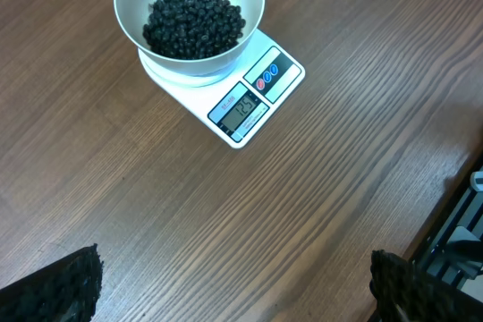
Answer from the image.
tool tip to the white bowl at x=197, y=70 ... 28 cm
left or right from the gripper to the scale at x=234, y=97 ... left
the scale at x=234, y=97 offset from the gripper tips along pointing direction ... 31 cm
